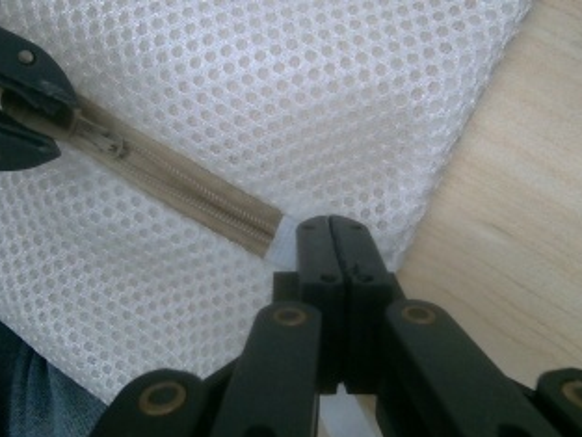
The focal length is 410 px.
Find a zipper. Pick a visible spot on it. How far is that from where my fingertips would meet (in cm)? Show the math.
Where the fingertips would meet: at (323, 246), depth ≈ 11.2 cm
Zipper: at (186, 190), depth ≈ 12.2 cm
Ahead = object depth − fingertip depth = 12.2 − 11.2 = 1.0 cm
Right of the fingertips ≈ -4.0 cm
Down from the fingertips ≈ -1.6 cm
Distance = √(ahead² + right² + down²) = √(1.0² + (-4.0)² + (-1.6)²) = 4.4 cm
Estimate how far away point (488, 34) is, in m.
0.101
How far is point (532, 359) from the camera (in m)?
0.107
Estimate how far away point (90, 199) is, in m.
0.128
